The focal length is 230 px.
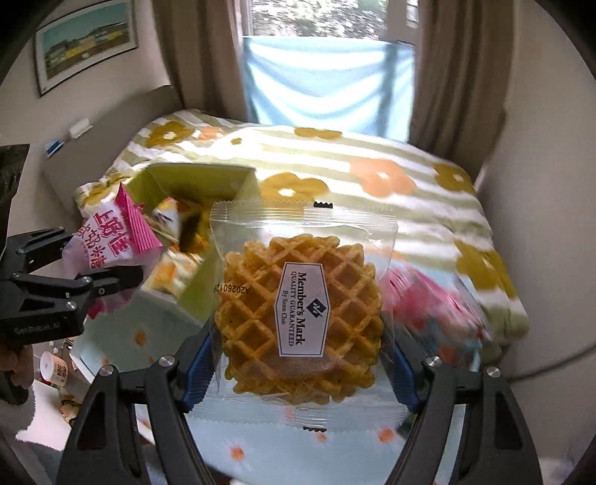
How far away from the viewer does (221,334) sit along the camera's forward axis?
3.70 inches

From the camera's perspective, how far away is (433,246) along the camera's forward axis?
52.2 centimetres

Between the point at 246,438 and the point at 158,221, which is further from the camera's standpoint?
the point at 158,221

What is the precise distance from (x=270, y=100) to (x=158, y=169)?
1.082 metres

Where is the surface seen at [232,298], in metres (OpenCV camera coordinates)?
(-0.029, 0.020, 0.098)

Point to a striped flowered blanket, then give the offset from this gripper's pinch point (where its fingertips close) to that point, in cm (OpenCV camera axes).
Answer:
(372, 175), offset (26.5, -31.6, 62.1)

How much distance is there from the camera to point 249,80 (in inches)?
41.66

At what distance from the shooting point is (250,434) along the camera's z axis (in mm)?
204

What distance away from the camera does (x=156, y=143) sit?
88.2 cm

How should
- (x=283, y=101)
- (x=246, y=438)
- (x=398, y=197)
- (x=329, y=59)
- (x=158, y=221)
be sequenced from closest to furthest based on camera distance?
(x=246, y=438), (x=158, y=221), (x=398, y=197), (x=329, y=59), (x=283, y=101)

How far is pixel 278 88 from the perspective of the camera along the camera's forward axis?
1.070 m

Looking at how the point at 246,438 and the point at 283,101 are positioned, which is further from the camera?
the point at 283,101

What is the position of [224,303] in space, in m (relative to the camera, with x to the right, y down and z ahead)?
(-0.033, 0.022, 0.099)

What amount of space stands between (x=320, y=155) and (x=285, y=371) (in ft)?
2.844

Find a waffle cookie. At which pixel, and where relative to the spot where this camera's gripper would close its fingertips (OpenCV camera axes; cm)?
(301, 317), offset (0.1, -1.0, -3.6)

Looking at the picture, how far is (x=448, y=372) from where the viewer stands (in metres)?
0.064

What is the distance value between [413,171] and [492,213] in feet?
1.433

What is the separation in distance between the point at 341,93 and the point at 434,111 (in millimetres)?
511

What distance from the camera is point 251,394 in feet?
0.281
